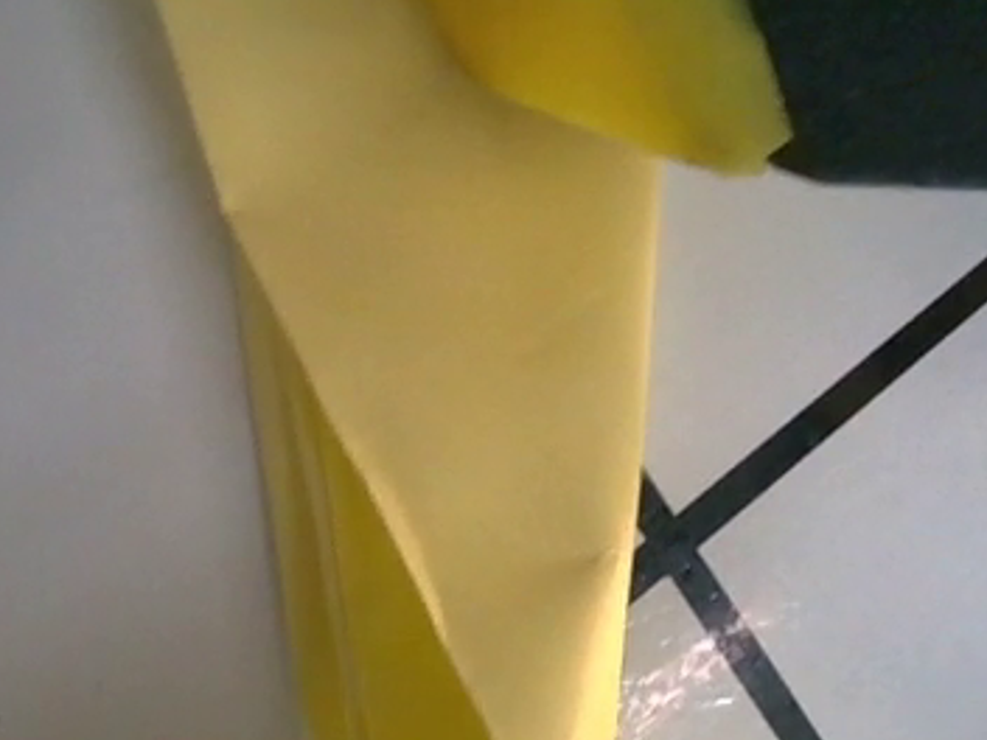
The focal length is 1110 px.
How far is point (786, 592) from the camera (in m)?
0.112
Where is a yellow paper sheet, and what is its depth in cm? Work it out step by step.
Location: (444, 245)
Edges: (276, 524), (640, 444)
Size in the image = √((640 − 276)² + (524 − 444)²) = 373 px
True size ≈ 3.5 cm
Depth = focal length × true size ÷ size in the image = 1110 × 3.5 ÷ 373 = 10.4 cm
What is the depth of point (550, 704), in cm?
10.0
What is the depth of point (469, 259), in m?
0.098
